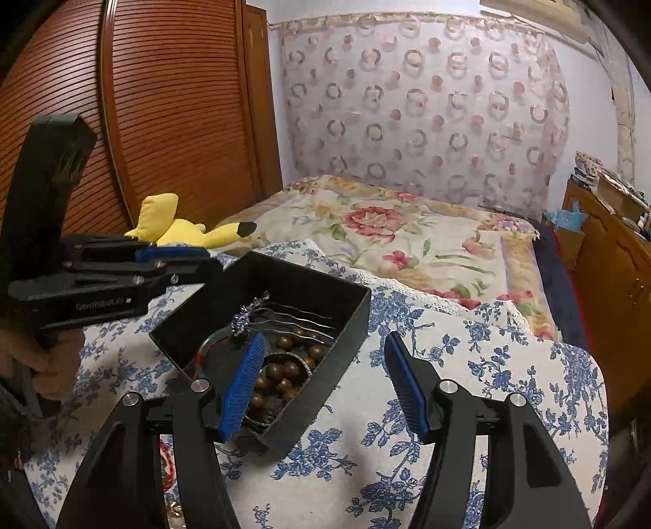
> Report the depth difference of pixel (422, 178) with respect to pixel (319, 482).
About 162.6 centimetres.
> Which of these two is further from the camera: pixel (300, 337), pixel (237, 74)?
Pixel (237, 74).
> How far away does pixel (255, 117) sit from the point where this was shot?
About 107.7 centimetres.
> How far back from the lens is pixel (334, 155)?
About 195.3 centimetres.
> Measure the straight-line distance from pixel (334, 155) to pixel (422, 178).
About 75.3 centimetres.
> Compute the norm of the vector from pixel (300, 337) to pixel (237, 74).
About 129.0 centimetres.
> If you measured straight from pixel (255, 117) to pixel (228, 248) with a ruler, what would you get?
About 79.4 centimetres.
